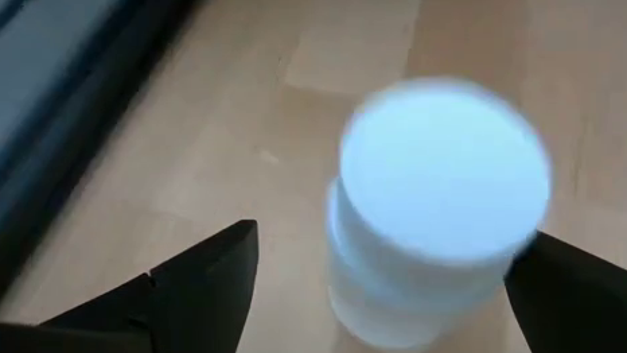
### Give an estimate of the distance between the spot at pixel column 254, row 165 and the spot at pixel column 362, row 134.
[a] 181 mm [b] 874 mm [c] 82 mm [d] 398 mm
c

### For this image, is the camera closer to the spot at pixel column 84, row 283 or not, when compared with the spot at pixel column 337, row 45?
[a] No [b] Yes
b

### Judging from the image, how far is the spot at pixel column 412, row 252 from the spot at pixel column 296, row 82?
[a] 122 mm [b] 20 mm [c] 66 mm [d] 36 mm
a

